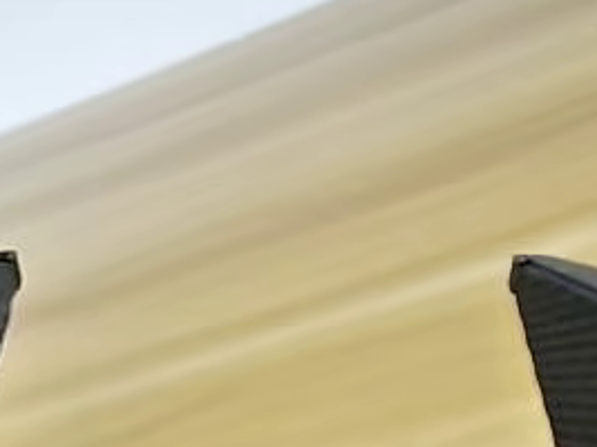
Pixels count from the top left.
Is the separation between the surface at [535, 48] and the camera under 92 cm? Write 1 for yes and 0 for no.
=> 1
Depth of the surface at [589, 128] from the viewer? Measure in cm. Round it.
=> approximately 30 cm
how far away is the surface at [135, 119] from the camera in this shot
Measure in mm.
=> approximately 584 mm
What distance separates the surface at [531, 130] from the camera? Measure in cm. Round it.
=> approximately 32 cm
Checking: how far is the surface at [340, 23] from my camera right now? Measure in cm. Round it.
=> approximately 59 cm
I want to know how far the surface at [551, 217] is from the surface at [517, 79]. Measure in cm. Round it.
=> approximately 14 cm
